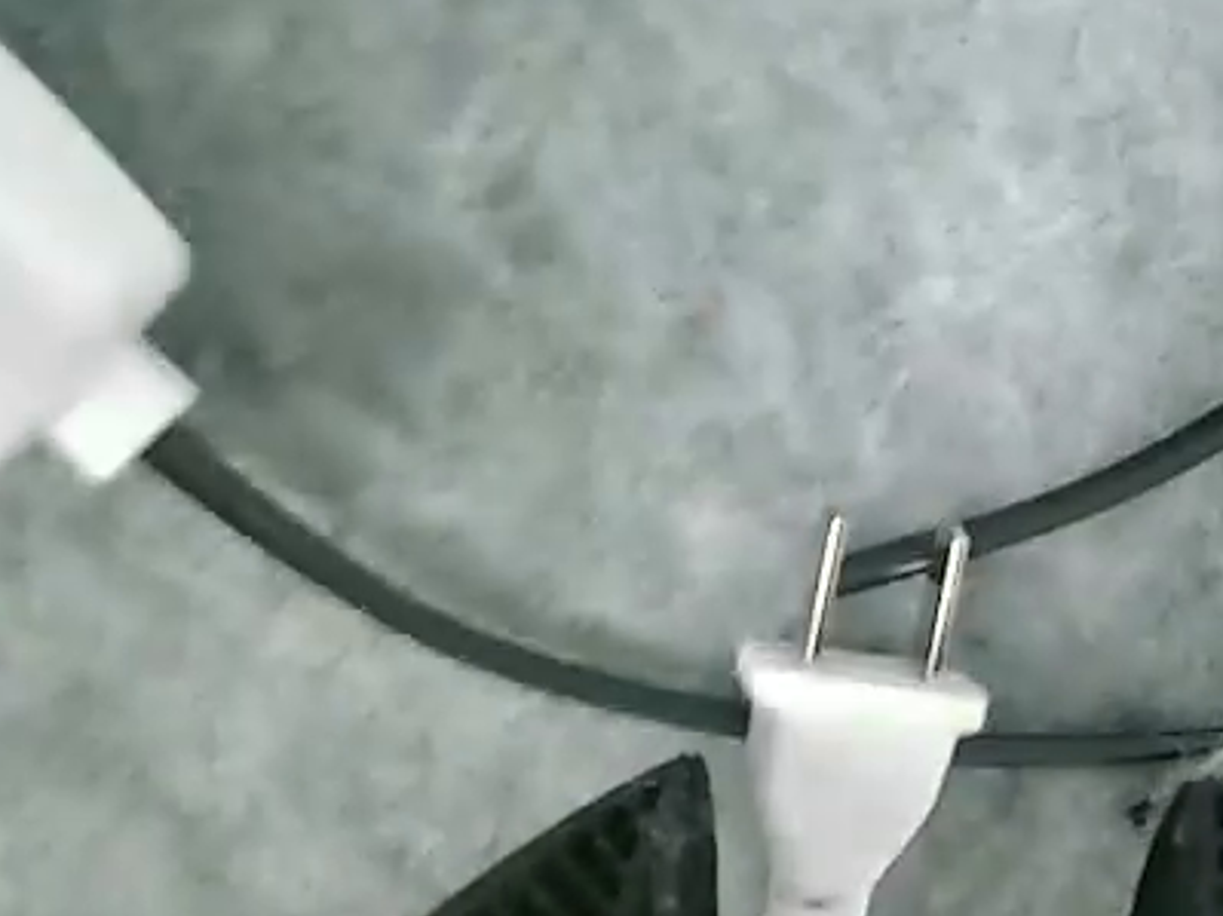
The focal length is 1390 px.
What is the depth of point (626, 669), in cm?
15.1
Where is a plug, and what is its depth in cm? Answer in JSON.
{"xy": [853, 730], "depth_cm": 13.5}
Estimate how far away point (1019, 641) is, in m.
0.161
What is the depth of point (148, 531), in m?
0.137
